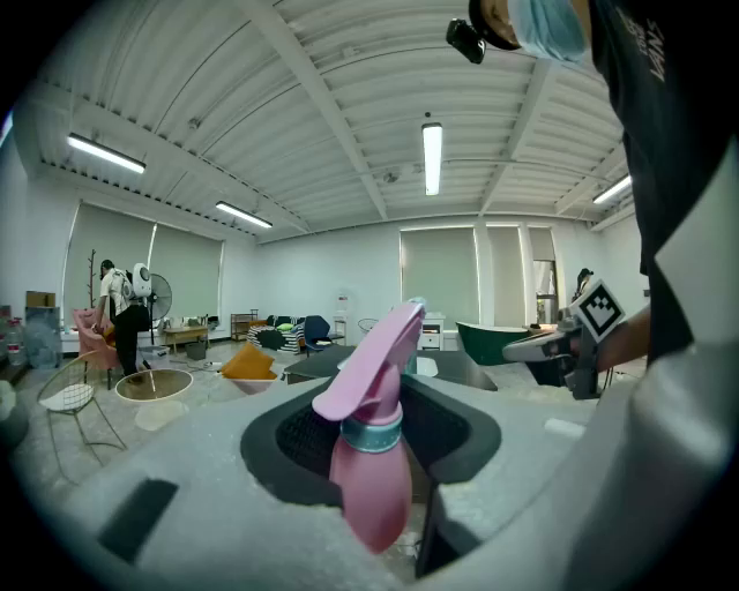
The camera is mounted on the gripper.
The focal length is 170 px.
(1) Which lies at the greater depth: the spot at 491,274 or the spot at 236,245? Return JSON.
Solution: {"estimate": "spot at 236,245"}
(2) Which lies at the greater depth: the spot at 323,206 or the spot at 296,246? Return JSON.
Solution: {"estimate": "spot at 296,246"}
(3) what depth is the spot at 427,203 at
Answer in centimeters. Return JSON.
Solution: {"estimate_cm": 319}
